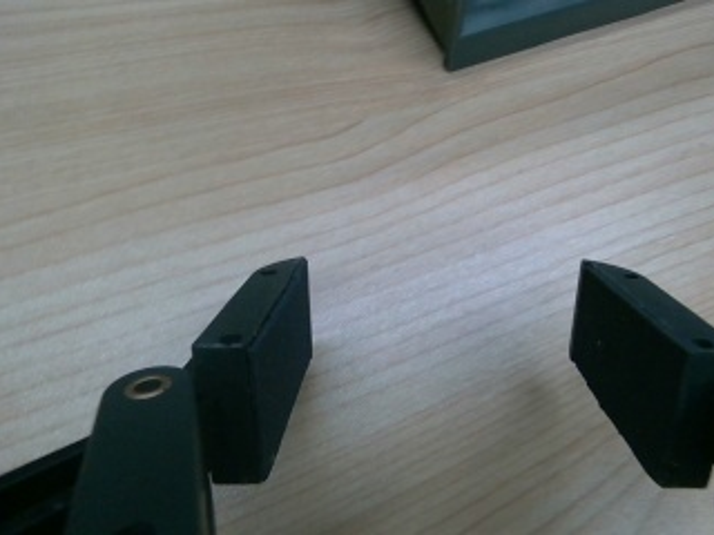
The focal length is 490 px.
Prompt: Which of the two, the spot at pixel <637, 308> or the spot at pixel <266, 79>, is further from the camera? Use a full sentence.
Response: For the spot at pixel <637, 308> versus the spot at pixel <266, 79>, the deeper object is the spot at pixel <266, 79>.

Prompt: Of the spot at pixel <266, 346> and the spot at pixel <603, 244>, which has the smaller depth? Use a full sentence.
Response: Comparing the spot at pixel <266, 346> with the spot at pixel <603, 244>, the nearer to the camera is the spot at pixel <266, 346>.

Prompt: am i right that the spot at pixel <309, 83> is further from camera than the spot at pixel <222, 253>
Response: Yep

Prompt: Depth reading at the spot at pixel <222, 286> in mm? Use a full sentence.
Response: The spot at pixel <222, 286> appears at a camera distance of 126 mm.

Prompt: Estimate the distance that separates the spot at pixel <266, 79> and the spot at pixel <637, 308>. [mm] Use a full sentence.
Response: Between the spot at pixel <266, 79> and the spot at pixel <637, 308>, the distance is 134 mm.

